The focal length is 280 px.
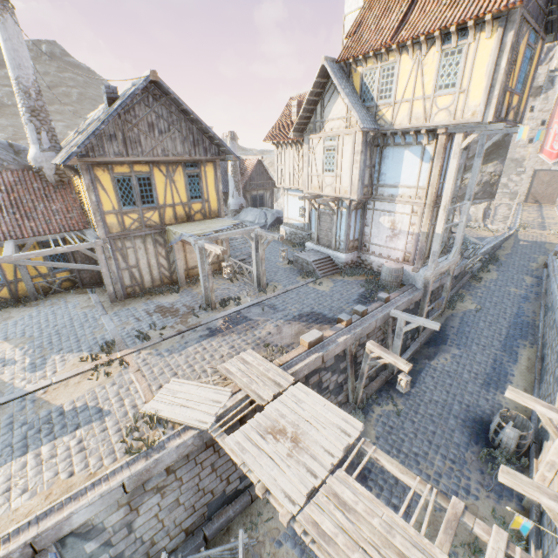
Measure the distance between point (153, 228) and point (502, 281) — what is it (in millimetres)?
20782

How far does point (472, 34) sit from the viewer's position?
9219 millimetres

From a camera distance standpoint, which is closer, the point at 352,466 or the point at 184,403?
the point at 184,403

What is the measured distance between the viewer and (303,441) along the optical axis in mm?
6031

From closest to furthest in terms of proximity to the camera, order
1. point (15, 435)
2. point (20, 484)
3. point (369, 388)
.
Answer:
1. point (20, 484)
2. point (15, 435)
3. point (369, 388)

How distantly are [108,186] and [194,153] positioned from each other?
3936 mm

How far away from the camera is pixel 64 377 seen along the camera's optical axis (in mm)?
8250

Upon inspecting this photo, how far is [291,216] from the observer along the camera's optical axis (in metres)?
21.1

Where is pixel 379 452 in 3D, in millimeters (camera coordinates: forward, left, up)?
(5906, -2132, -3682)

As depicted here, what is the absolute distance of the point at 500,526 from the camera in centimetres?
745

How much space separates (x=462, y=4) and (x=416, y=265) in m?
9.45

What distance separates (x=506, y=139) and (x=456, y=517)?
48.1 m

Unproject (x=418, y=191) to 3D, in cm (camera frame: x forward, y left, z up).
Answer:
(1248, -626, 392)

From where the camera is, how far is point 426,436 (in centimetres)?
997

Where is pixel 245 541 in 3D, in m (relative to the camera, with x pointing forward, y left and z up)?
(5.80, 0.70, -5.46)

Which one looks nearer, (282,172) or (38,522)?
(38,522)

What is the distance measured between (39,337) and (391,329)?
45.9 ft

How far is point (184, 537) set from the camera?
698 cm

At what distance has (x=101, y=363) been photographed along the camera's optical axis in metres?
8.83

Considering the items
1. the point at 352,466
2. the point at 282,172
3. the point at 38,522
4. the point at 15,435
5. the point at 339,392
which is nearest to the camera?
the point at 38,522

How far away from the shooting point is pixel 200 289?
13.8 m

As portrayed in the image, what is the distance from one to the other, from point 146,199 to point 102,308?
5151 mm

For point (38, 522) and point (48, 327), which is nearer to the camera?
point (38, 522)
